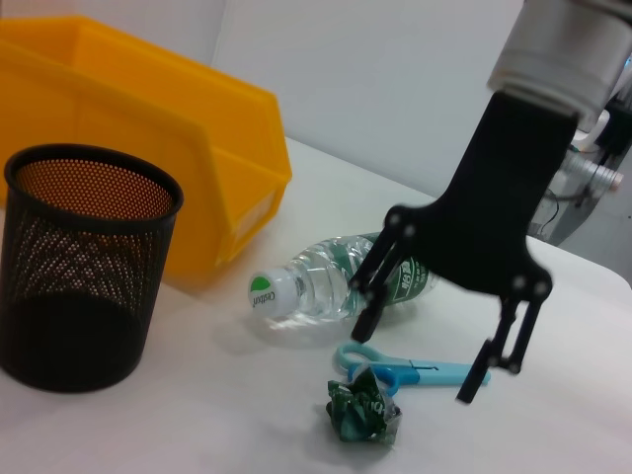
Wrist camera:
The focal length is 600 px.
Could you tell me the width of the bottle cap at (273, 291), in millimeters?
32 mm
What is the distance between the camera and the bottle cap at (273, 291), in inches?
15.1 in
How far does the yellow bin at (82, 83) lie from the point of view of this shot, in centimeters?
38.1 cm
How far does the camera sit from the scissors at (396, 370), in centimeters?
39.7 cm
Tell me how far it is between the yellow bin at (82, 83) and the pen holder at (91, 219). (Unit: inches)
6.1 in
